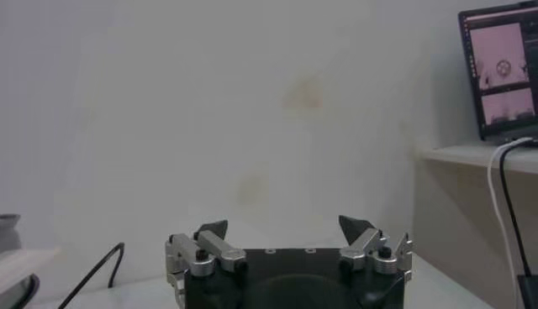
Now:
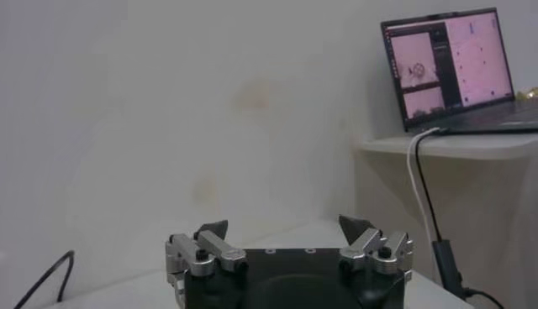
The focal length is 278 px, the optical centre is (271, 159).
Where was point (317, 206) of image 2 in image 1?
[369, 215]
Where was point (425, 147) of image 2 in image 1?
[513, 160]
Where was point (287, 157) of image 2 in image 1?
[340, 161]
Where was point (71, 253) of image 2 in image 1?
[122, 245]
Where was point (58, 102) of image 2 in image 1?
[117, 96]
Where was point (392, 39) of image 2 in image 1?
[472, 32]
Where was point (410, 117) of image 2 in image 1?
[488, 123]
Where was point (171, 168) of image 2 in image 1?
[218, 166]
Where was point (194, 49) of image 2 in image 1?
[248, 45]
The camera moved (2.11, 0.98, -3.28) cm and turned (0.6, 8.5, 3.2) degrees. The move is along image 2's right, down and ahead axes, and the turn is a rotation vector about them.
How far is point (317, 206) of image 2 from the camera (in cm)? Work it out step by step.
In image 1: (369, 215)
Lens distortion: small
With the camera's turn undone = (369, 215) rotated by (-0.6, -8.5, -3.2) degrees = (328, 211)
Parallax in x = 328 - 317 = 11 px
Pixels from centre = 328 - 271 = 57 px
Depth = (focal length · move right - pixels from centre · move ahead) / parallax = (278 · 2.11 - 57 · (-3.28)) / 11 = (586.58 - (-186.96)) / 11 = 773.54 / 11 = 70.3 cm
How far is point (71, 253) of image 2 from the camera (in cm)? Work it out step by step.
In image 1: (122, 245)
Lens distortion: small
With the camera's turn undone = (122, 245) rotated by (-0.6, -8.5, -3.2) degrees = (69, 267)
Parallax in y = 267 - 253 = 14 px
Pixels from centre = 267 - 159 = 108 px
Depth = (focal length · move down - pixels from centre · move ahead) / parallax = (278 · 0.98 - 108 · (-3.28)) / 14 = (272.44 - (-354.24)) / 14 = 626.68 / 14 = 44.8 cm
